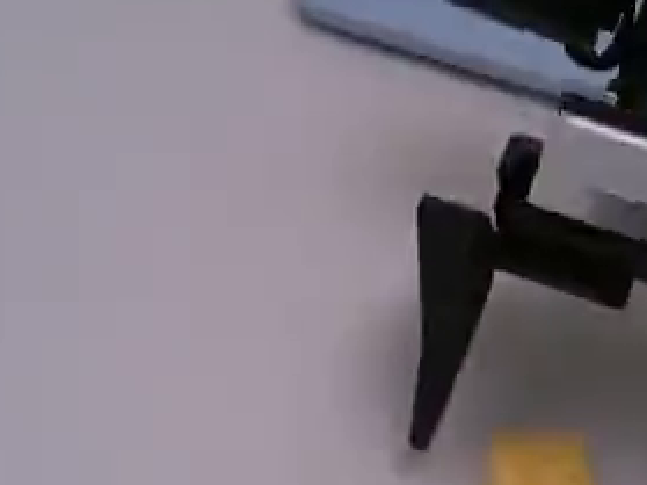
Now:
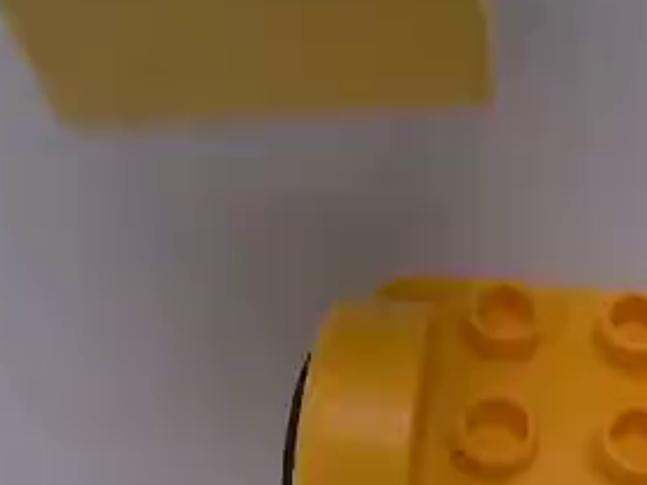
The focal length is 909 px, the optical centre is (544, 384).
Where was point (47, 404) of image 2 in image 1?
out of view
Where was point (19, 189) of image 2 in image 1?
out of view
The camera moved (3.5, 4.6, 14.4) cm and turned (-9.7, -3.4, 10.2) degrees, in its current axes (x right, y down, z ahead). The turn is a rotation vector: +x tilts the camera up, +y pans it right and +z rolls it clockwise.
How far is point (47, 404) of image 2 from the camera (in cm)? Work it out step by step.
Match in image 1: out of view, so can't triangulate
Depth ≈ 12.7 cm
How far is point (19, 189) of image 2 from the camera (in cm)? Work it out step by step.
Match in image 1: out of view, so can't triangulate
Depth ≈ 14.9 cm
